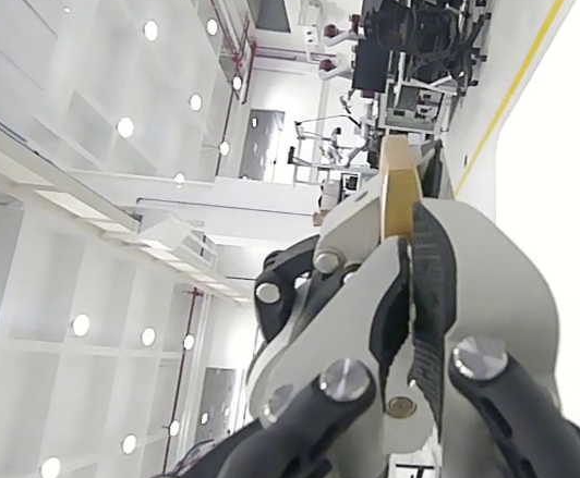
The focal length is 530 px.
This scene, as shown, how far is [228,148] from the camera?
24.710ft

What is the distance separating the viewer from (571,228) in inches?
14.39

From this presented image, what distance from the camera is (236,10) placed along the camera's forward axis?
7562mm

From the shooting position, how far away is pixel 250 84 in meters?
7.531

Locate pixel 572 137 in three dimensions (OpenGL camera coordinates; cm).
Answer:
(22.0, 7.9, -36.9)

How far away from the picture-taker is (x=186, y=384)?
721.7 cm

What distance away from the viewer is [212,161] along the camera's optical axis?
7.540 meters

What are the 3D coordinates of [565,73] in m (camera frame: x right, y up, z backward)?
(0.228, 0.138, -0.394)

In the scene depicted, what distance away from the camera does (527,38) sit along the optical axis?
2942 millimetres

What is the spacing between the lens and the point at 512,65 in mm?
3207

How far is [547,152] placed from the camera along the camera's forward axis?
1.396 ft

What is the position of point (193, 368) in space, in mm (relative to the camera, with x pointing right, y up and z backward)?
(-1196, -1720, -7254)
